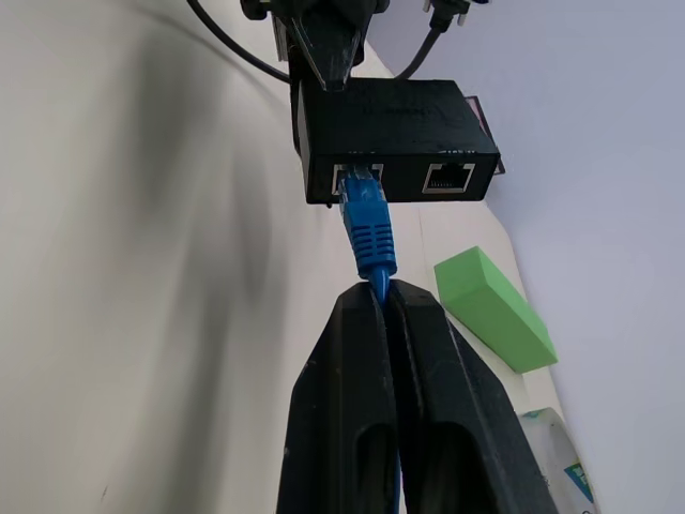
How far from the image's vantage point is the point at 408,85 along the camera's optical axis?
0.150 metres

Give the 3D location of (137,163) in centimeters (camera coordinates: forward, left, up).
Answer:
(17.4, 8.3, 3.9)

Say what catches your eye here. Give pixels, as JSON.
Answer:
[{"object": "blue Ethernet cable", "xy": [366, 229]}]

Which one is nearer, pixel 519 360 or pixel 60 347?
pixel 60 347

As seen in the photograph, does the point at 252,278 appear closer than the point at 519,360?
Yes

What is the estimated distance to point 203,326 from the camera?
0.167 m

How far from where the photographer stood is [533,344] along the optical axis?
1.403ft

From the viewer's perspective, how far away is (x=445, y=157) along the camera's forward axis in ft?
0.420

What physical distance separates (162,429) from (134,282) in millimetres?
51

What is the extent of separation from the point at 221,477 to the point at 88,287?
0.256 feet

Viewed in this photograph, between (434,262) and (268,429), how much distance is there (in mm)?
289

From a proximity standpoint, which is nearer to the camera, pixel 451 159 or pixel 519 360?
pixel 451 159

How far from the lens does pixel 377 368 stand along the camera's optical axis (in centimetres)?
6.5

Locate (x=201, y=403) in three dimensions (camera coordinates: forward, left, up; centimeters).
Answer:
(15.1, 4.9, -5.3)

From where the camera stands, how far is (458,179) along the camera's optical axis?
13.5 centimetres

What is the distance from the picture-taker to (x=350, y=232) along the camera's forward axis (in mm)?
108

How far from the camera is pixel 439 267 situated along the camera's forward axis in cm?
40.0

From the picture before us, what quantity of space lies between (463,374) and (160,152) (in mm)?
170
